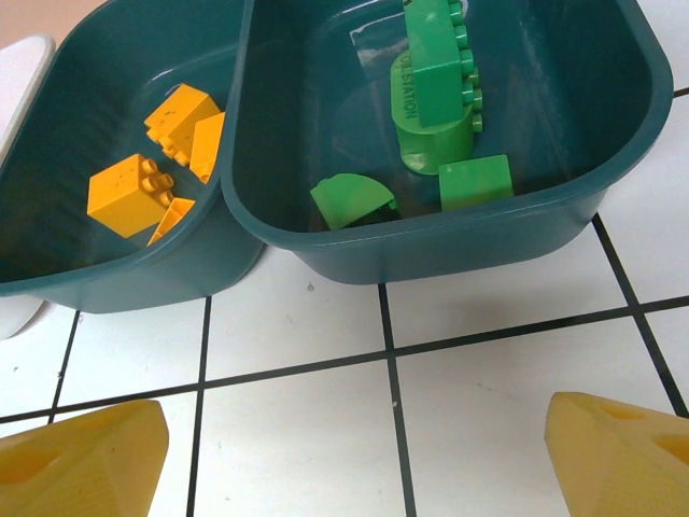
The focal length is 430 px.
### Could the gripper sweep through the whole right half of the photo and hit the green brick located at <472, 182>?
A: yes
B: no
A

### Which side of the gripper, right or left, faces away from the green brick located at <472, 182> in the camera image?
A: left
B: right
A

